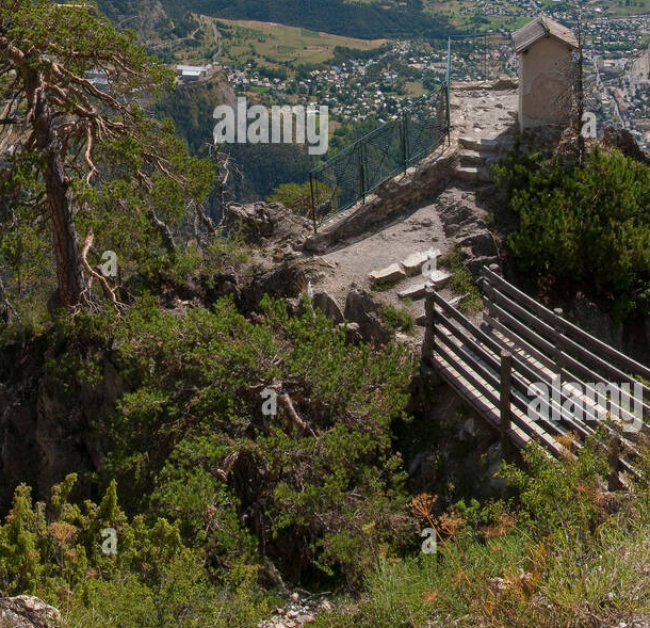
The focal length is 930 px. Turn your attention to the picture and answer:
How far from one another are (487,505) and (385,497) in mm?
1379

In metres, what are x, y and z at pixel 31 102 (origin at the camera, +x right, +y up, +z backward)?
(-5.04, 3.60, -15.43)

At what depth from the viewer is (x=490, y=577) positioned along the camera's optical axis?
885 centimetres

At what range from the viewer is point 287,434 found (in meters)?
12.7

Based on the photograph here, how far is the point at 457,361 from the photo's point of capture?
44.3 feet

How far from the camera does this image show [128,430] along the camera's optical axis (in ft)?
43.8

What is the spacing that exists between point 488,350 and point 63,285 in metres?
7.94

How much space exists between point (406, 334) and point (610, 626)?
7.59 metres

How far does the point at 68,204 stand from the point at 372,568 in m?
8.62

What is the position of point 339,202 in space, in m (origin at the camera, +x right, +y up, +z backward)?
(0.34, 2.66, -21.98)

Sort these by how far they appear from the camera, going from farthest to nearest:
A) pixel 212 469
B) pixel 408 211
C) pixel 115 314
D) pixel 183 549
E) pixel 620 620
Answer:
1. pixel 408 211
2. pixel 115 314
3. pixel 212 469
4. pixel 183 549
5. pixel 620 620

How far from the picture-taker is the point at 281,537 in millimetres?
12408

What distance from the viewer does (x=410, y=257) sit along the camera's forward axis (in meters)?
16.6

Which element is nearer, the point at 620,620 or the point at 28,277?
the point at 620,620

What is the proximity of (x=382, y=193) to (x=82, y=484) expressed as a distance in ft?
26.3

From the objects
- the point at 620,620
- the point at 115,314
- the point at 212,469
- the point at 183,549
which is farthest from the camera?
the point at 115,314

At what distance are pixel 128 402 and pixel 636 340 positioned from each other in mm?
8619

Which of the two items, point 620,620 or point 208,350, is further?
point 208,350

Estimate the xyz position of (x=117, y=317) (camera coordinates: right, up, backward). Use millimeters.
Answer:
(-3503, -40, -15746)

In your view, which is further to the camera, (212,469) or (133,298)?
(133,298)

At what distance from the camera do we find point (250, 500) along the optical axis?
1262cm

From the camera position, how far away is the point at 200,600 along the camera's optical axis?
10.0 metres

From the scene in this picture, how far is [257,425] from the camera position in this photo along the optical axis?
42.5 ft
